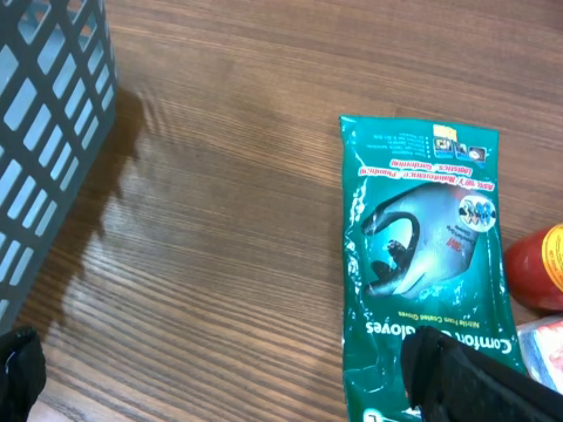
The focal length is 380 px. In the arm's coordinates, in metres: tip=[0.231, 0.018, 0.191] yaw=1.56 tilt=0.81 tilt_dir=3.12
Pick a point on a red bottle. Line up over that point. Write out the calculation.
Red bottle: at (554, 259)
Spot straight below the gripper: (223, 350)
Offset right in the picture ≈ 0.229 m
Offset up in the picture ≈ 0.060 m
Picture right, in the arm's axes = (cos(yaw), sin(yaw)) = (cos(1.56), sin(1.56)) = (0.011, 1.000)
Picture up, in the arm's axes = (-sin(yaw), cos(yaw)) = (-1.000, 0.011)
Move = offset right × picture right + offset up × picture up = 0.229 × (0.011, 1.000) + 0.060 × (-1.000, 0.011) = (-0.057, 0.230) m
Target = tip + move = (0.231, 0.018) + (-0.057, 0.230) = (0.174, 0.248) m
Distance to move = √((-0.057)² + 0.230²) = 0.237 m
Already lined up (within 0.02 m)? 0.237 ≥ 0.02, so no
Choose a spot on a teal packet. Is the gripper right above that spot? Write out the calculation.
Teal packet: at (421, 236)
Spot straight below the gripper: (223, 350)
Offset right in the picture ≈ 0.157 m
Offset up in the picture ≈ 0.087 m
Picture right, in the arm's axes = (cos(yaw), sin(yaw)) = (cos(1.56), sin(1.56)) = (0.011, 1.000)
Picture up, in the arm's axes = (-sin(yaw), cos(yaw)) = (-1.000, 0.011)
Move = offset right × picture right + offset up × picture up = 0.157 × (0.011, 1.000) + 0.087 × (-1.000, 0.011) = (-0.085, 0.158) m
Target = tip + move = (0.231, 0.018) + (-0.085, 0.158) = (0.146, 0.176) m
Distance to move = √((-0.085)² + 0.158²) = 0.179 m
Lined up (within 0.02 m)? 0.179 ≥ 0.02, so no
